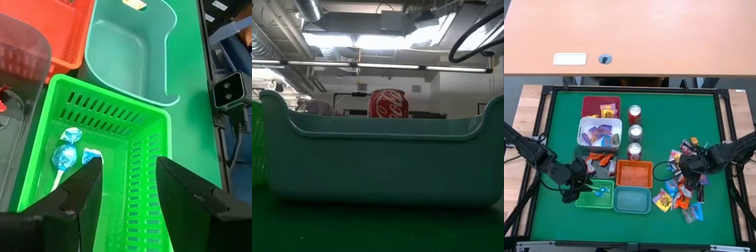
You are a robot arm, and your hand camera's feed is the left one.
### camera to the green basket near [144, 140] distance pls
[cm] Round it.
23

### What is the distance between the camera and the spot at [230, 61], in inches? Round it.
43

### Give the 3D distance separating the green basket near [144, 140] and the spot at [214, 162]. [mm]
131

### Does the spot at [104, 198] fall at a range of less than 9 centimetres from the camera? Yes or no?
no

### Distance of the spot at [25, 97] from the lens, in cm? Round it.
20

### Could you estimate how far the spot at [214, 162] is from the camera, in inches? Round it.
12

